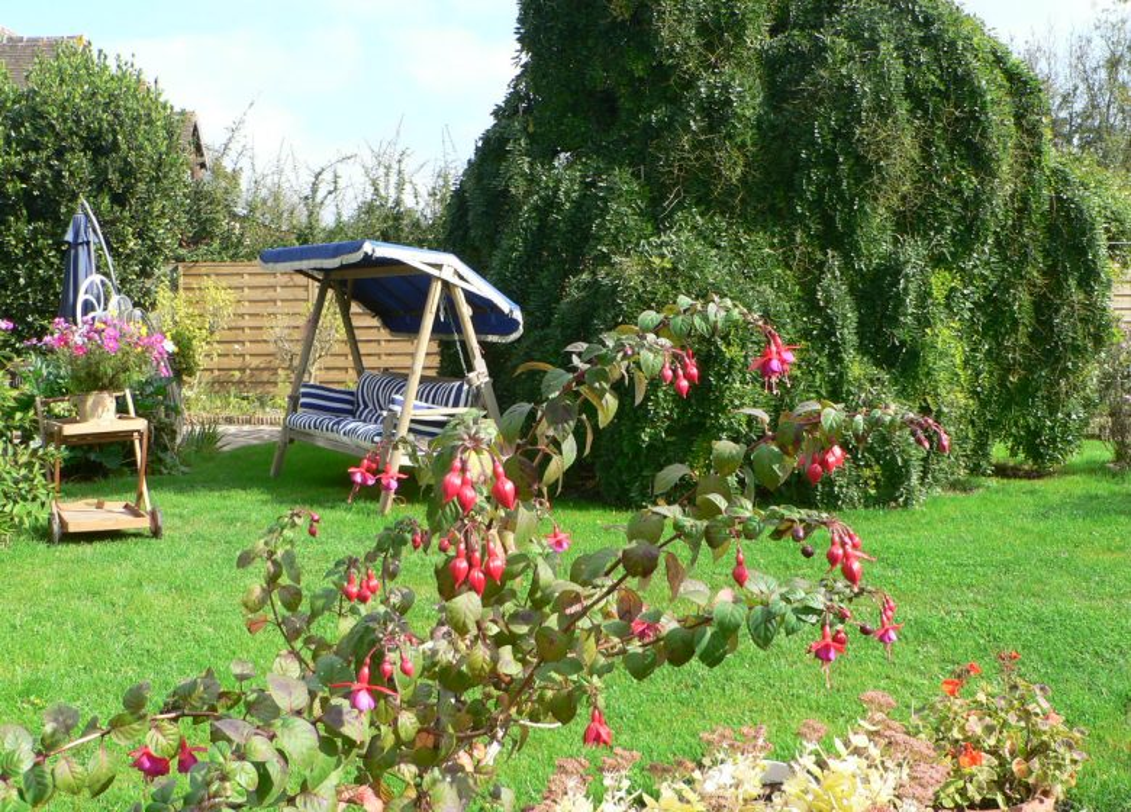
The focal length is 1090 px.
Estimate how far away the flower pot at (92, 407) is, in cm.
714.5
